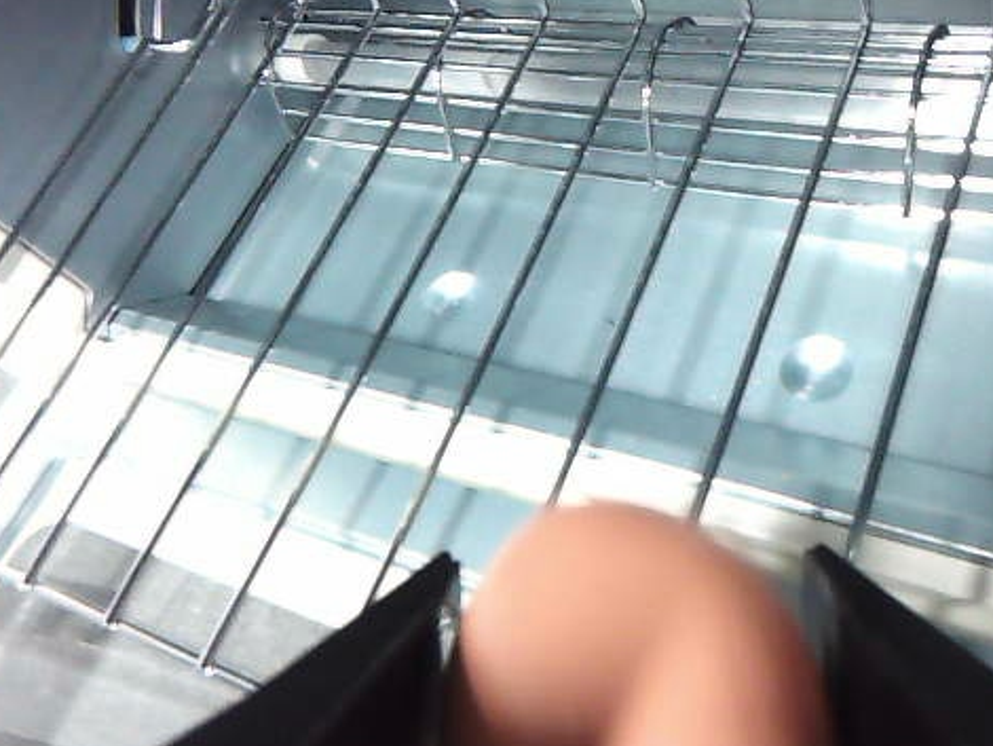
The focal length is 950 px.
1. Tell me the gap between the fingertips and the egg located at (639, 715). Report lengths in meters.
0.031 m
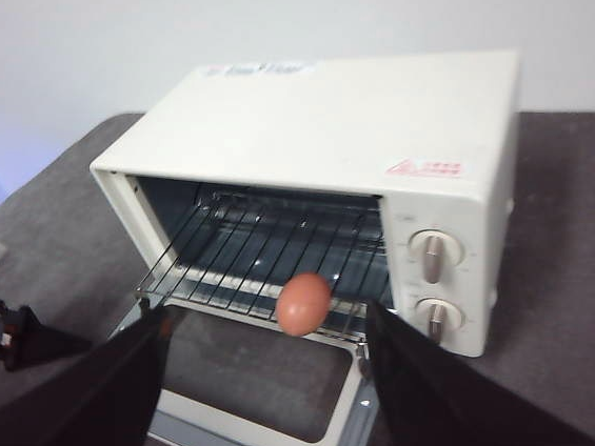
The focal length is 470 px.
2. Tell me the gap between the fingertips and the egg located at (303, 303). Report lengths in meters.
0.298 m
